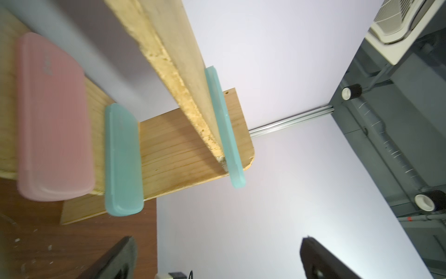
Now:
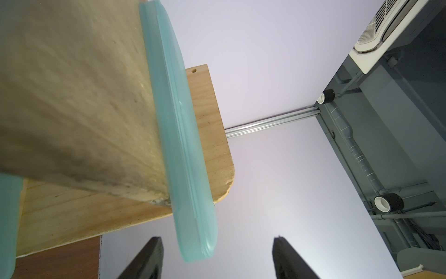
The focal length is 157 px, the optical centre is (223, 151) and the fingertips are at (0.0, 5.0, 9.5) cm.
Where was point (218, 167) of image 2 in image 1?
[245, 149]
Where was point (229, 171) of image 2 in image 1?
[251, 151]
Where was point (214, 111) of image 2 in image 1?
[240, 117]
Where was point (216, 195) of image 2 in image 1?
[244, 165]
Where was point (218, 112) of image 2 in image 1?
[243, 118]
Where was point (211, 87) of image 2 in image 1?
[238, 102]
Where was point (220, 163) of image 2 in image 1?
[245, 147]
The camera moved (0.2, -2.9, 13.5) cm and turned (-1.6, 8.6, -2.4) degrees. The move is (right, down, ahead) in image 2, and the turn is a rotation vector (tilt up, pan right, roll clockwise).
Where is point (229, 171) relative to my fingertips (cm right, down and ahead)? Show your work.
In image 1: (251, 151)
Lens distortion: small, but non-square pixels can throw off triangulation
Estimated depth: about 18.3 cm
Right of the camera = (x - centre x) * depth / focal length = (229 - 223) * 18.3 / 157 = 0.7 cm
Down from the camera = (y - centre y) * depth / focal length = (171 - 151) * 18.3 / 157 = 2.3 cm
From the fingertips = (right, down, depth) - fingertips = (0.7, 2.3, 18.3) - (0.0, 5.0, 9.5) = (0.7, -2.7, 8.8) cm
Is that point where the fingertips would close? no
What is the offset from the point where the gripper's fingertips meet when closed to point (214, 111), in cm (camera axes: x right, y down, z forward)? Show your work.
In image 1: (240, 117)
Lens distortion: small
Corrected for the turn = (240, 117) rotated by (1.6, -8.6, 2.4) degrees = (218, 113)
Parallax in x = 218 - 214 = 4 px, too small to triangulate
Estimated depth: about 21.3 cm
Right of the camera: about -1.3 cm
Down from the camera: about -5.1 cm
From the fingertips = (right, down, depth) - fingertips = (-1.3, -5.1, 21.3) - (0.0, 5.0, 9.5) = (-1.3, -10.1, 11.8) cm
Is that point where the fingertips would close? no
